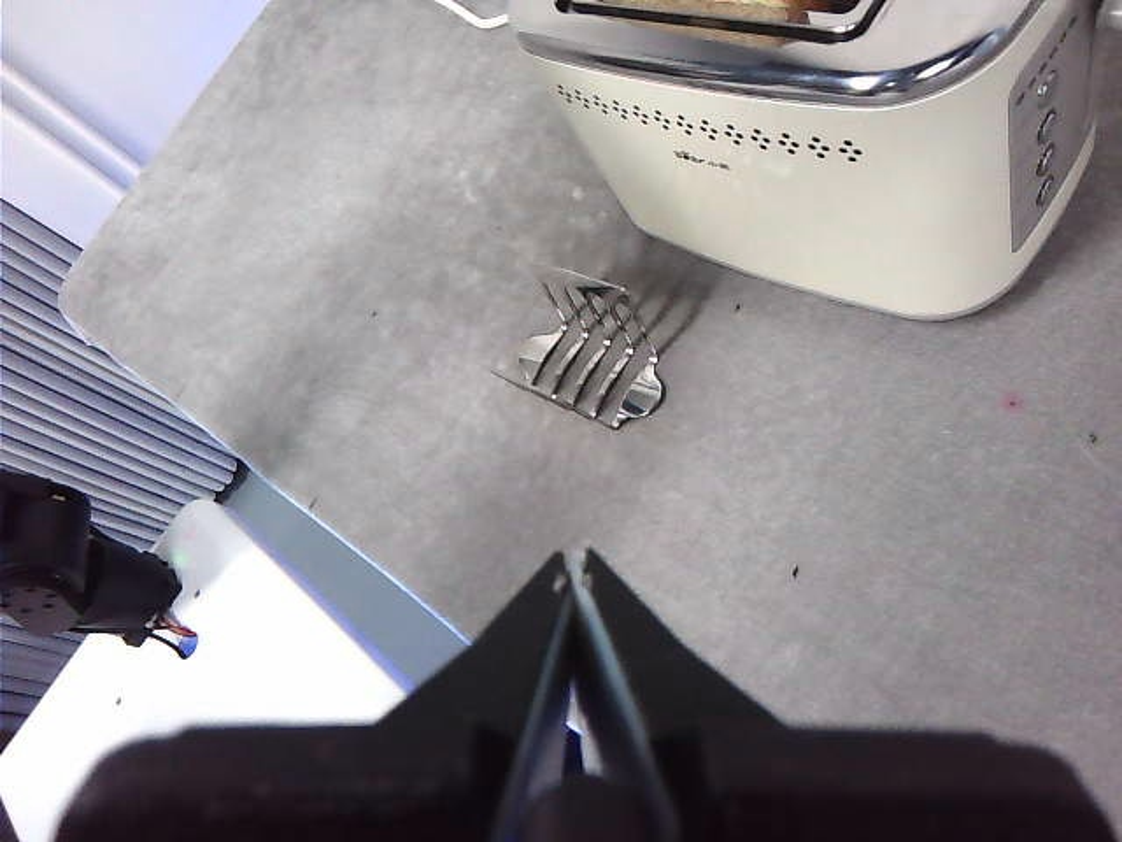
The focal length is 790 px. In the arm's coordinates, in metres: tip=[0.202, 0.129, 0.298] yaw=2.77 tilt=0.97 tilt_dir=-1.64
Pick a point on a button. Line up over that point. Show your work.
Button: pixel (1045, 130)
Spot straight below the gripper: (829, 792)
Offset right in the image ≈ 0.136 m
Offset up in the image ≈ 0.229 m
Image right, in the arm's axes = (cos(yaw), sin(yaw)) = (cos(2.77), sin(2.77)) = (-0.932, 0.363)
Image up, in the arm's axes = (-sin(yaw), cos(yaw)) = (-0.363, -0.932)
Move = offset right * image right + offset up * image up = 0.136 * (-0.932, 0.363) + 0.229 * (-0.363, -0.932) = (-0.210, -0.164) m
New position = tip + move = (0.202, 0.129) + (-0.210, -0.164) = (-0.008, -0.035) m
Distance to move = sqrt((-0.210)^2 + (-0.164)^2) = 0.266 m
Lined up already (within 0.02 m)? 0.266 >= 0.02, so no
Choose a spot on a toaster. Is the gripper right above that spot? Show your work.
Toaster: pixel (870, 153)
Spot straight below the gripper: (829, 792)
Offset right in the image ≈ 0.067 m
Offset up in the image ≈ 0.208 m
Image right, in the arm's axes = (cos(yaw), sin(yaw)) = (cos(2.77), sin(2.77)) = (-0.932, 0.363)
Image up, in the arm's axes = (-sin(yaw), cos(yaw)) = (-0.363, -0.932)
Move = offset right * image right + offset up * image up = 0.067 * (-0.932, 0.363) + 0.208 * (-0.363, -0.932) = (-0.138, -0.170) m
New position = tip + move = (0.202, 0.129) + (-0.138, -0.170) = (0.064, -0.041) m
Distance to move = sqrt((-0.138)^2 + (-0.170)^2) = 0.219 m
Lined up (within 0.02 m)? 0.219 >= 0.02, so no
